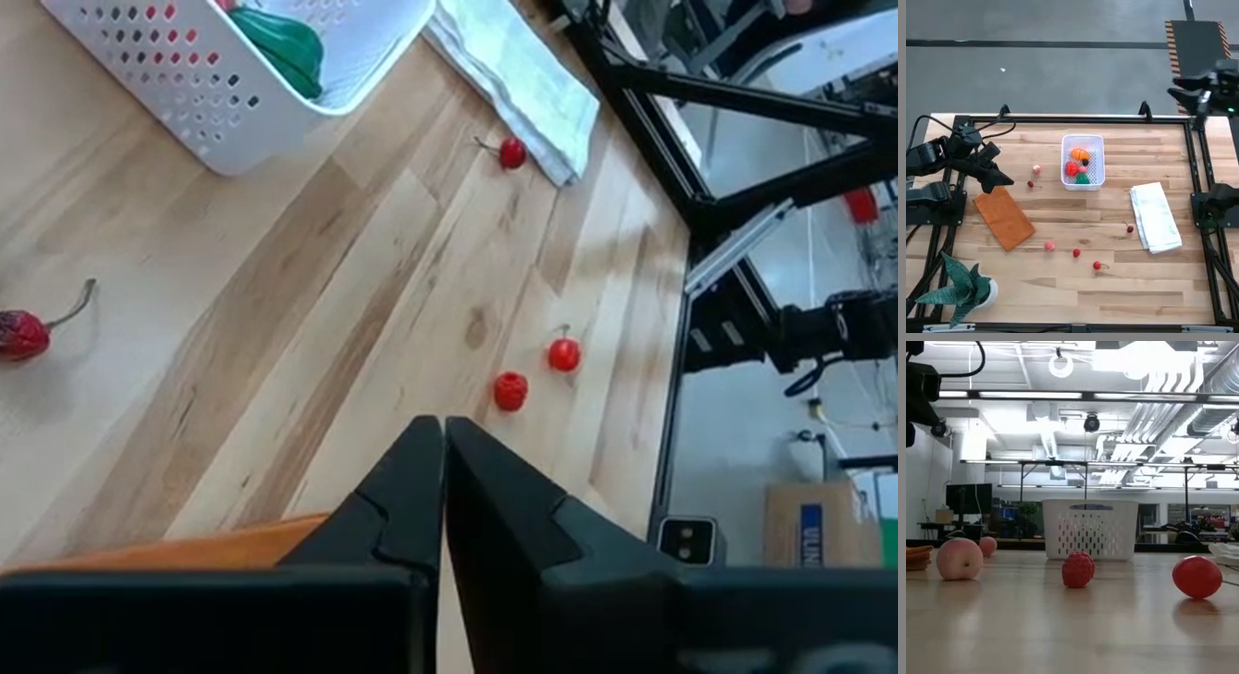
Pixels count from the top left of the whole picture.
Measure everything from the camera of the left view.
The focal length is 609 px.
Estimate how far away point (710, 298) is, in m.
0.797
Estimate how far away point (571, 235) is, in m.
0.541
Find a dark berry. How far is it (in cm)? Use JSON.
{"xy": [15, 336], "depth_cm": 21.0}
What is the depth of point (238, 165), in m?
0.292
